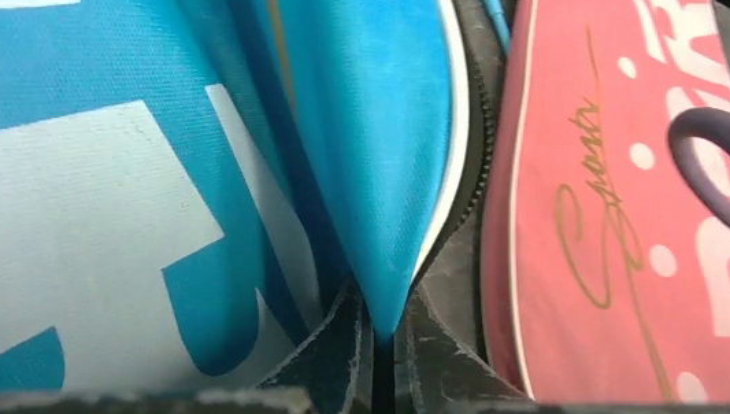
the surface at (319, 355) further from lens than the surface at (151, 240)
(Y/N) N
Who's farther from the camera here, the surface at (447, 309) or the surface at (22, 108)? surface at (447, 309)
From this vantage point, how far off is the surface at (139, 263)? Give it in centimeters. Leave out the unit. 13.8
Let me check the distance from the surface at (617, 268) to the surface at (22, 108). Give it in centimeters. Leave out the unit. 28.4
